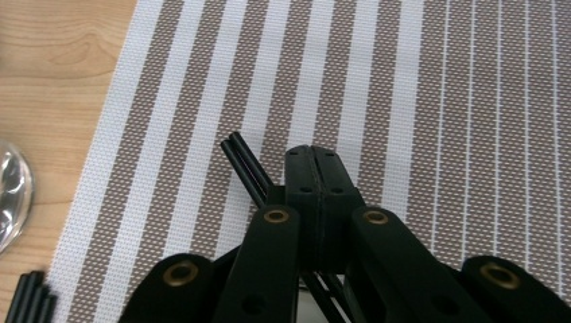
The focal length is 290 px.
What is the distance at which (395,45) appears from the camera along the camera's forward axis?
0.14 metres

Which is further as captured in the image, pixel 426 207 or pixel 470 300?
pixel 426 207

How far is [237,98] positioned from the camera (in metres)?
0.14

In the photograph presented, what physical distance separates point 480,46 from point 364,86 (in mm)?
61

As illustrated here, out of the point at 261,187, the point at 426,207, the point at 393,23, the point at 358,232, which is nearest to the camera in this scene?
the point at 358,232

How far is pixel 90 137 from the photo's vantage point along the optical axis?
14.2 centimetres

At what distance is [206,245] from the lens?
5.03 inches

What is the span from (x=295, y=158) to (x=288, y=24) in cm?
8.4

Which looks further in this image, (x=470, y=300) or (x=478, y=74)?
(x=478, y=74)

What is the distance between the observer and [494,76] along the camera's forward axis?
0.456 ft

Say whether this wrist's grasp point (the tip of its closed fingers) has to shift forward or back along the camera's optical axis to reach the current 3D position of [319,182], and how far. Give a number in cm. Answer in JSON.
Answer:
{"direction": "back", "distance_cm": 2.5}

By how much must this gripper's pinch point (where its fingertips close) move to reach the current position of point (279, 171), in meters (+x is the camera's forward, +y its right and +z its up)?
(0.021, -0.011, 0.002)

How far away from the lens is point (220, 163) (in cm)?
13.5

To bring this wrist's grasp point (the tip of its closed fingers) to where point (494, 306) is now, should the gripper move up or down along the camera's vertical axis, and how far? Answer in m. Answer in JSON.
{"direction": "down", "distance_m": 0.019}

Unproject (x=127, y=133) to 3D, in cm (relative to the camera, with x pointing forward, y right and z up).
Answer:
(14.1, -7.6, 1.3)

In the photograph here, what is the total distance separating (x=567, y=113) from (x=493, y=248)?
7.3 centimetres

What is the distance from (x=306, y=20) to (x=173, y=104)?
0.261ft

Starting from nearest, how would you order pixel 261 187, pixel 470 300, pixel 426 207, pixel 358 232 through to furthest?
pixel 470 300, pixel 358 232, pixel 261 187, pixel 426 207

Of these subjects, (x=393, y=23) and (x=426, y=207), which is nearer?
(x=426, y=207)

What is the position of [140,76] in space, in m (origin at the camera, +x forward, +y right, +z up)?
(0.147, -0.073, 0.043)

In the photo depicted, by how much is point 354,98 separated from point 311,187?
0.238 feet

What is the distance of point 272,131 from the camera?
0.452 feet

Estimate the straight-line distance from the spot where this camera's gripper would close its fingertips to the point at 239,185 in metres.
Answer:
0.04

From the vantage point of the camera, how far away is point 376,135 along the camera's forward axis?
0.14 metres

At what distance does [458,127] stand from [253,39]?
0.353ft

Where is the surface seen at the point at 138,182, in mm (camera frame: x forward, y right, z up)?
(135, -68, -10)

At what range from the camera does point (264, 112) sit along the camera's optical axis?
140 mm
